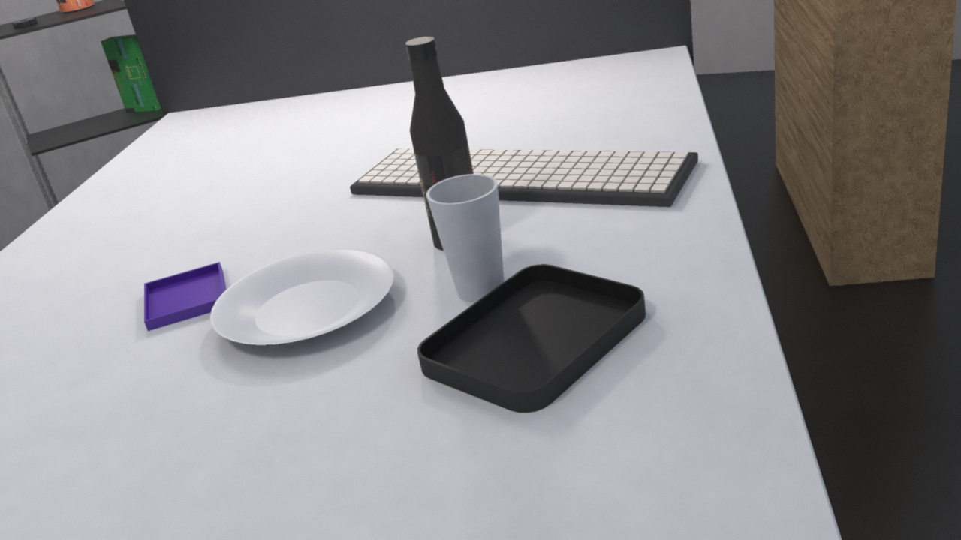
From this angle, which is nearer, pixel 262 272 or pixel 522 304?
pixel 522 304

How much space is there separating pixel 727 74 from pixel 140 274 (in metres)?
3.317

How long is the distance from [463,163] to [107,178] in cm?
74.7

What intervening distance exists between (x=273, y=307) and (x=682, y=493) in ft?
1.653

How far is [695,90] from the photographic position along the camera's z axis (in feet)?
4.460

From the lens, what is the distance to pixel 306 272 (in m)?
1.012

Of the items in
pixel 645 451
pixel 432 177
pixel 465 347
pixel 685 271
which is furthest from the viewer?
pixel 432 177

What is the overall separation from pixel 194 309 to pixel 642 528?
1.878 ft

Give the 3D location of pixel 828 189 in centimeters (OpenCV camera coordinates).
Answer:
(85.9, -19.9, 224.7)

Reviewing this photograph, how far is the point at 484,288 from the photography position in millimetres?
903

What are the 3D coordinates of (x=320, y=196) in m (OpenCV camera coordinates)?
(-0.217, -0.100, 1.234)

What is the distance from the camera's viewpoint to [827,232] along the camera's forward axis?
230.3 centimetres

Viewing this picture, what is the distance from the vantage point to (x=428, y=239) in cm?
105.8

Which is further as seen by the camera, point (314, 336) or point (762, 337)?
point (314, 336)

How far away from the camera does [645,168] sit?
1.093 m

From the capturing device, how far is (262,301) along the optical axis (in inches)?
38.50

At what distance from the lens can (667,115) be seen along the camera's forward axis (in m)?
1.287
